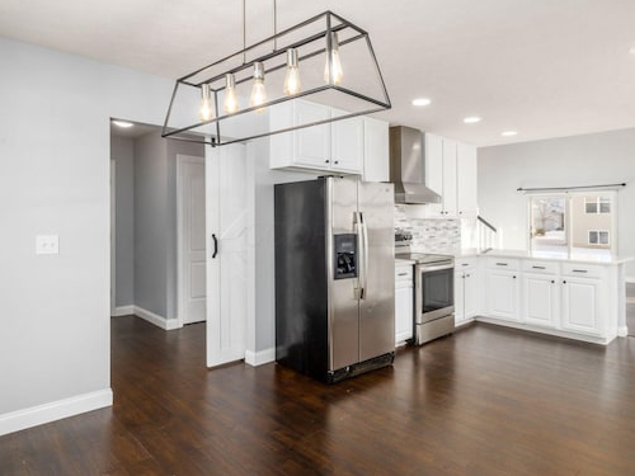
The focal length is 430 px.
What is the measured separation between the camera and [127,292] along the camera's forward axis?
601 cm

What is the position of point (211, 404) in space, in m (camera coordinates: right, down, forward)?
(-0.76, 1.20, 3.16)

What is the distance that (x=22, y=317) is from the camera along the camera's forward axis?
9.16 feet

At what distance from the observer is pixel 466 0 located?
223 cm

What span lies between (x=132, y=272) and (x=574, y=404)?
5324 millimetres

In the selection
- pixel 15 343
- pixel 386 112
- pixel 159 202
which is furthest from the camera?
pixel 159 202

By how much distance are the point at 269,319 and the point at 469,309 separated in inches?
106

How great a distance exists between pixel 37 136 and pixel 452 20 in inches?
105

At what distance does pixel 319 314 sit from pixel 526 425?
1676 millimetres

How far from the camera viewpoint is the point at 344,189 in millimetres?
3613

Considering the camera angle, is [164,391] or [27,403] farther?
[164,391]

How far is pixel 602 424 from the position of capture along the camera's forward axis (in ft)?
9.10

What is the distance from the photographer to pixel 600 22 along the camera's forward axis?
2.46m

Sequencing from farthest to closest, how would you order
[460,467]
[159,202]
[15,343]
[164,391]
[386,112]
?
[159,202] > [386,112] > [164,391] > [15,343] > [460,467]

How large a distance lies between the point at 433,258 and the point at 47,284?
3.61 metres

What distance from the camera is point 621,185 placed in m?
8.02

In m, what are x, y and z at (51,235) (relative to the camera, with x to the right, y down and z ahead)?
(-1.75, -0.02, 2.89)

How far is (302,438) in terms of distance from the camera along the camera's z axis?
104 inches

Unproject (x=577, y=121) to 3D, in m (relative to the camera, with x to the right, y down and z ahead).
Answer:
(3.01, -1.35, 4.97)

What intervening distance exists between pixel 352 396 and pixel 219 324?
144cm

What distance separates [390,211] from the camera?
158 inches

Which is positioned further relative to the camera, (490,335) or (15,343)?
(490,335)

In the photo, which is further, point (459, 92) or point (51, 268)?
point (459, 92)
